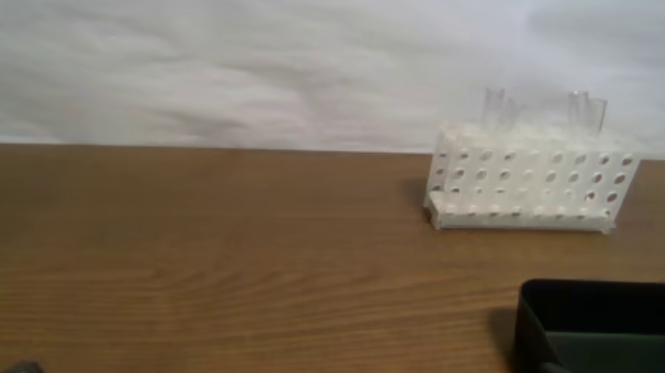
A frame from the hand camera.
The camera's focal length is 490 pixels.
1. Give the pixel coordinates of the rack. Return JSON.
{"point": [532, 178]}
